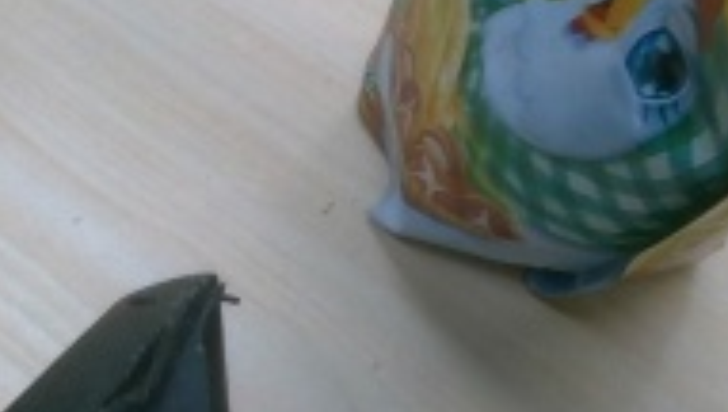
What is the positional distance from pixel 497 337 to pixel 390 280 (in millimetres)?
25

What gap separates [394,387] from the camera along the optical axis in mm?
156

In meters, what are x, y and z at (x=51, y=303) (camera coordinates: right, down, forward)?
(-0.059, 0.019, 0.162)

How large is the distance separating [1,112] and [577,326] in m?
0.133

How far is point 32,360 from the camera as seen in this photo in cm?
15.4

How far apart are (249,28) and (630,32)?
0.403ft

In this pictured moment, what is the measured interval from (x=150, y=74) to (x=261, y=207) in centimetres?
4.7

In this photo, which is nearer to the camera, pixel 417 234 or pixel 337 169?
pixel 417 234

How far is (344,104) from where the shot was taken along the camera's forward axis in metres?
0.202

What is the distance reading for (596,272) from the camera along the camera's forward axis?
0.482 feet

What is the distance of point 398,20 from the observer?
0.169 meters

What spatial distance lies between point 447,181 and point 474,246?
1.6 centimetres

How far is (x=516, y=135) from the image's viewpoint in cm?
13.1

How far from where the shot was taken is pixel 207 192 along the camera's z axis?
18.2 centimetres

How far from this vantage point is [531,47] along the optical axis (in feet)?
0.427

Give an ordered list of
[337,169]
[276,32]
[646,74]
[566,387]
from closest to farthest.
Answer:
1. [646,74]
2. [566,387]
3. [337,169]
4. [276,32]

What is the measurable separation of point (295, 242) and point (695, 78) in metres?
0.095

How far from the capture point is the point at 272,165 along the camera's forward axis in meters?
0.188

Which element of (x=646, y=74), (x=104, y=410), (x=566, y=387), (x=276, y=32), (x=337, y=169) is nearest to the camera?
(x=104, y=410)

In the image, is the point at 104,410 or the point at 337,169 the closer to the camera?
the point at 104,410

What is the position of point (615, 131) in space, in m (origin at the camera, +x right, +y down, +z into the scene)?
(0.035, -0.010, 0.115)

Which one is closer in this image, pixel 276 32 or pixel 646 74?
pixel 646 74

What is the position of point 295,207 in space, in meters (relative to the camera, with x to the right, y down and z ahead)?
(-0.014, 0.001, 0.182)
